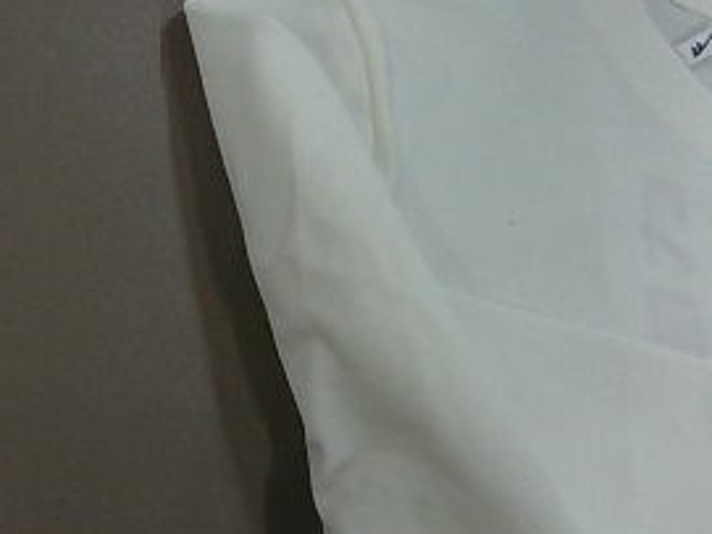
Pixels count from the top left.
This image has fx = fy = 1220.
From the look of it, the spot at pixel (222, 290) is 0.307 m from the camera.
The camera is separated from the spot at pixel (637, 138) by 0.399 m.
The distance between the camera and the spot at pixel (408, 98) comes out to 0.357 m.
The spot at pixel (563, 419) appears at a camera distance of 0.347 m.
The camera is separated from the spot at pixel (616, 143) by 0.393 m.
Measured from the camera, the farther of the spot at pixel (571, 374) and the spot at pixel (445, 340) is the spot at pixel (571, 374).
Measured in 3D, the distance from the spot at pixel (571, 374) to the spot at pixel (222, 290) is 0.106 m.
